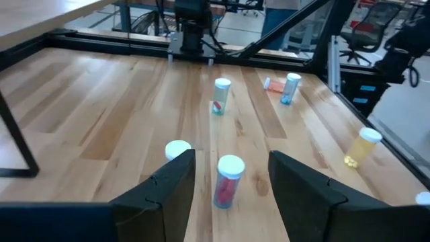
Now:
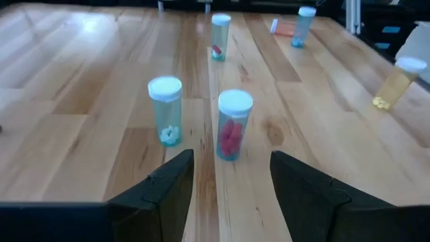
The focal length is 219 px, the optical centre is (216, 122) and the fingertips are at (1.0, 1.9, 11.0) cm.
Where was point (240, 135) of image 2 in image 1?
[234, 189]
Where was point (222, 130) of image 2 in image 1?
[219, 184]
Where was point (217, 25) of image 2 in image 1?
[219, 88]
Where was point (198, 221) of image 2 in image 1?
out of view
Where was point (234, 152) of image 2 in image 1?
[228, 202]
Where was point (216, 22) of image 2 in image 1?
[218, 86]
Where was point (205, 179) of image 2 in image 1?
[203, 222]
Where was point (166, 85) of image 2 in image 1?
[177, 149]
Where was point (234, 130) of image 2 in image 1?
[229, 185]
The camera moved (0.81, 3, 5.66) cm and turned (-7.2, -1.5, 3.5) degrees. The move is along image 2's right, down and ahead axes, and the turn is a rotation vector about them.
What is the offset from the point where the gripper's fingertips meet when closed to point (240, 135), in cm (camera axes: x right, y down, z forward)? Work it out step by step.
Match in image 1: (234, 189)
Lens distortion: small
Without the rotation = (234, 189) rotated by (7.2, 1.5, -3.5) degrees = (242, 159)
Shift in y = 159 - 135 = 24 px
Pixels from centre = 159 - 122 = 37 px
Depth = (focal length × move down - pixels from centre × move ahead) / shift = (219 × 3 - 37 × 5.66) / 24 = (657 - 209.42) / 24 = 447.58 / 24 = 18.6 cm
Right of the camera = (x - centre x) × depth / focal length = (240 - 216) × 18.6 / 219 = 2.0 cm
Down from the camera = (y - centre y) × depth / focal length = (135 - 122) × 18.6 / 219 = 1.1 cm
Offset = (right, down, depth) - fingertips = (2.0, 1.1, 18.6) - (1.0, 1.9, 11.0) = (1.0, -0.8, 7.6) cm
Between the fingers? no
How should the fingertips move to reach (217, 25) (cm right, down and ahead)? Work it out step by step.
Match in image 1: (219, 88)
Lens distortion: small
Without the rotation = (219, 88) rotated by (7.2, 1.5, -3.5) degrees = (222, 59)
Shift in y = 59 - 25 = 34 px
Pixels from centre = 59 - 122 = -63 px
Depth = (focal length × move down - pixels from centre × move ahead) / shift = (219 × 3 - (-63) × 5.66) / 34 = (657 - (-356.58)) / 34 = 1013.58 / 34 = 29.8 cm
Right of the camera ≈ 0.1 cm
Down from the camera ≈ -13.3 cm
Offset = (right, down, depth) - fingertips = (0.1, -13.3, 29.8) - (1.0, 1.9, 11.0) = (-0.9, -15.2, 18.8) cm
Between the fingers? no
